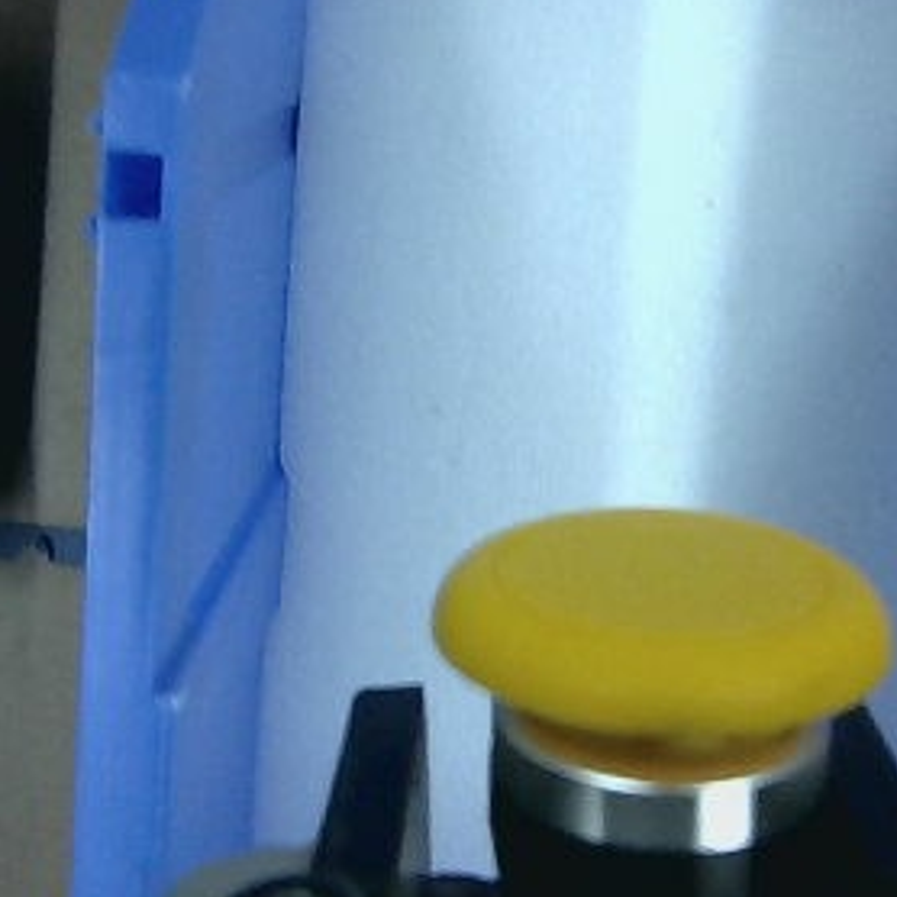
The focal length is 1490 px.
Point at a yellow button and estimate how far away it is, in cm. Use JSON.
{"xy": [627, 624], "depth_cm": 13.8}
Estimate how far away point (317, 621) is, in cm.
33.7
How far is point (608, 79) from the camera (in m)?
0.321
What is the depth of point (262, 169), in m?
0.283
